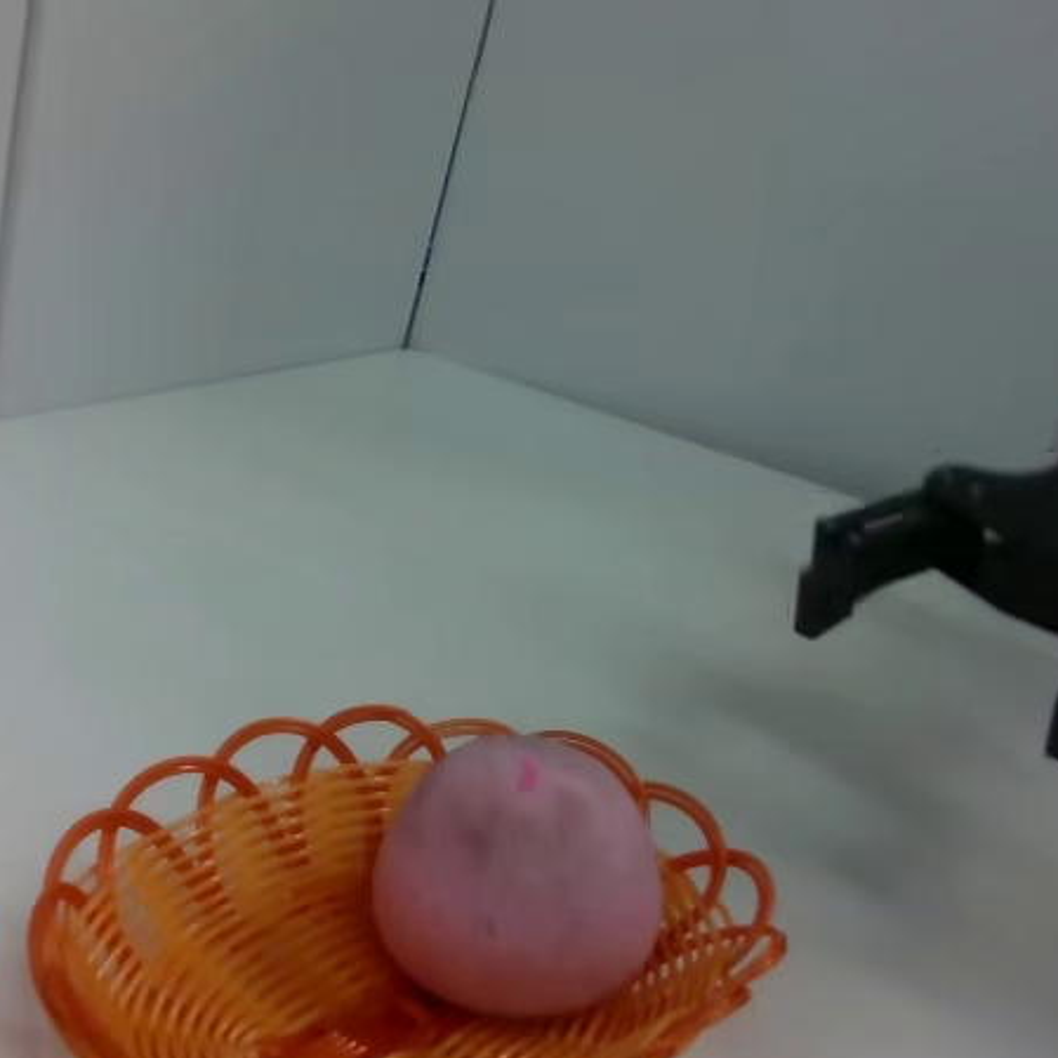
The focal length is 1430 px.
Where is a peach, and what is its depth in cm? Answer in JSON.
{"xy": [519, 880], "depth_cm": 29.3}
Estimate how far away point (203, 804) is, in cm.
32.0
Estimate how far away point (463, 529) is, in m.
0.618
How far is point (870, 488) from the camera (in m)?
0.809
